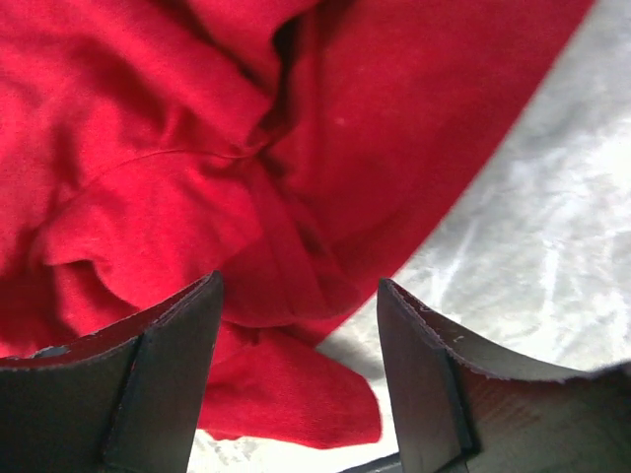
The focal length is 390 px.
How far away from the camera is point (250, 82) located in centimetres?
12.5

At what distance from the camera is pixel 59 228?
0.156 m

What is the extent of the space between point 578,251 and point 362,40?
0.134m

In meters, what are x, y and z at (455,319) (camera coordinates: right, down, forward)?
(0.071, 0.041, 0.194)

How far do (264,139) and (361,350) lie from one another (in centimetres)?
12.1

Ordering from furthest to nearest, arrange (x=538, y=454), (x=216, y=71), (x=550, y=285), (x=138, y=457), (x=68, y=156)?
(x=550, y=285), (x=68, y=156), (x=216, y=71), (x=138, y=457), (x=538, y=454)

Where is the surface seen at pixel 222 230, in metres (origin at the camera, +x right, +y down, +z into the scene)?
(-0.035, -0.003, 0.148)

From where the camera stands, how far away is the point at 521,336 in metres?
0.195

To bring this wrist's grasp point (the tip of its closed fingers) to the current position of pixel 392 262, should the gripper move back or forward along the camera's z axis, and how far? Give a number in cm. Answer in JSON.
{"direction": "forward", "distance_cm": 3.0}

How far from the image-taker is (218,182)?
0.145 meters

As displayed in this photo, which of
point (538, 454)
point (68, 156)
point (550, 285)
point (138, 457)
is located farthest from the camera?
point (550, 285)

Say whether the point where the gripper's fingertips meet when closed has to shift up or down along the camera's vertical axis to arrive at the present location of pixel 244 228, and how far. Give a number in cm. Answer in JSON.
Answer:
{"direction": "up", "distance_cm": 2.2}

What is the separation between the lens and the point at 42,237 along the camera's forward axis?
159mm

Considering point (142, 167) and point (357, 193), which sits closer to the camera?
point (142, 167)

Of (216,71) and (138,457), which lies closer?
(138,457)

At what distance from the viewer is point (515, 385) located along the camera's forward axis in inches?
1.85

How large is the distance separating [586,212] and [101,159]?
201mm

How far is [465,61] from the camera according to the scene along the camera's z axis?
145mm

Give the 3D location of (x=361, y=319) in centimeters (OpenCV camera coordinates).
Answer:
(2.4, 4.1, 19.8)

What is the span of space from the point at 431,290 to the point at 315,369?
6.8 centimetres

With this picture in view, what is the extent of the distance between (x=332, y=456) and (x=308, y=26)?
23.6 centimetres

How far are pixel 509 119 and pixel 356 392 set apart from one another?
14.2 centimetres

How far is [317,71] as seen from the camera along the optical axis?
148 mm

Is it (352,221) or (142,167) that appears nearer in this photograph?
(142,167)

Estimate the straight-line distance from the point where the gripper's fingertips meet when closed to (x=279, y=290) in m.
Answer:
0.009

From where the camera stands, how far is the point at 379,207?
0.166 m

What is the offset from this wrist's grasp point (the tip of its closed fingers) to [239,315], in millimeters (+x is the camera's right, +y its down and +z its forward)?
(-24, 13, 5)
